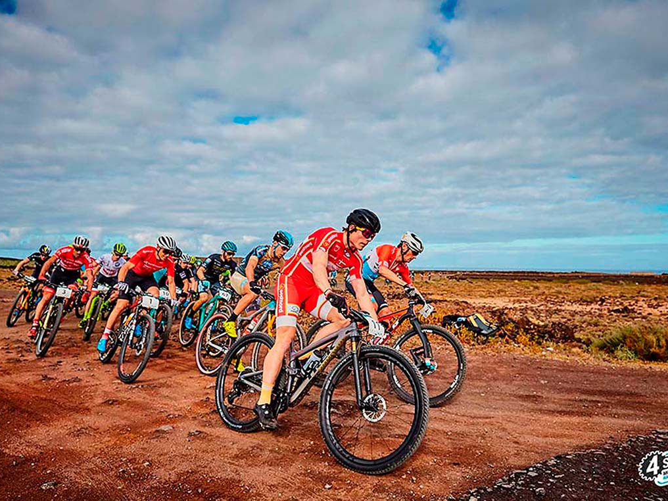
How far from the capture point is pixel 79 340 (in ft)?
37.7

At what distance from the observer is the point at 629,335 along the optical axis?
1185 centimetres

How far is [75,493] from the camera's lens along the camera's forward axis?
13.0 ft

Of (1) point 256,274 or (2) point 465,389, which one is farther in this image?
(1) point 256,274

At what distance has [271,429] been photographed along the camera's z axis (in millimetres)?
5244

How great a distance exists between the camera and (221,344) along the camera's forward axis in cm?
875

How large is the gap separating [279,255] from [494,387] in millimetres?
4644

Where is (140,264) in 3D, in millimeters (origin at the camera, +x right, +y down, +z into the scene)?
(-3889, 288, 9337)

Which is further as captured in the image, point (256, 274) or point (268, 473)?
point (256, 274)

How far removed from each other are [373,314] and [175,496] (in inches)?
108

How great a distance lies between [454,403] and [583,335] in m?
10.9

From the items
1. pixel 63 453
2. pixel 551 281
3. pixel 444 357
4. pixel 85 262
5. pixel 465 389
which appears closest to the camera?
pixel 63 453

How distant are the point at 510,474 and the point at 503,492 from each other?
39cm

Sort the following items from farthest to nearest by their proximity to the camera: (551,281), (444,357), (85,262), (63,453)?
(551,281), (85,262), (444,357), (63,453)

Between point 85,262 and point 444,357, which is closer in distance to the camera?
point 444,357

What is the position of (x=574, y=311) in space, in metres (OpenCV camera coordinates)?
(12.22, 3.10, 23.54)

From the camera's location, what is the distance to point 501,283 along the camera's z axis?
176 ft

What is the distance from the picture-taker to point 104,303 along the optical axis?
12322 millimetres

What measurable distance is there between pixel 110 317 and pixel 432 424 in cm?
646

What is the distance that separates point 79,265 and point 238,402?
7697 mm

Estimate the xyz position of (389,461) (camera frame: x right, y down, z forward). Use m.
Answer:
(0.50, 1.89, 4.15)

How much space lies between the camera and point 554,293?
36.5 meters

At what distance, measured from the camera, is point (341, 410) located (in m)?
5.56
